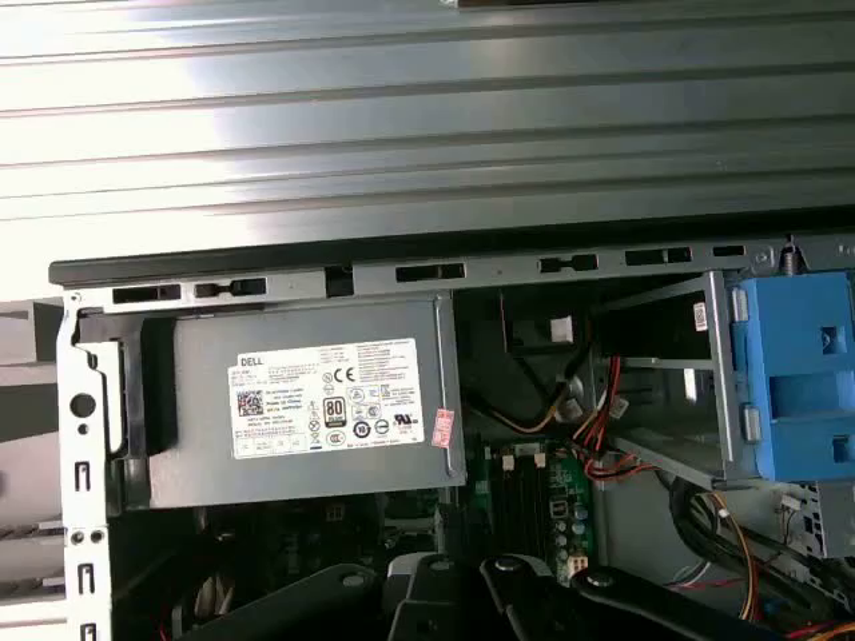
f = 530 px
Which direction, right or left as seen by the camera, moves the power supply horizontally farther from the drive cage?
left
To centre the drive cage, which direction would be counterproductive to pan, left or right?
left
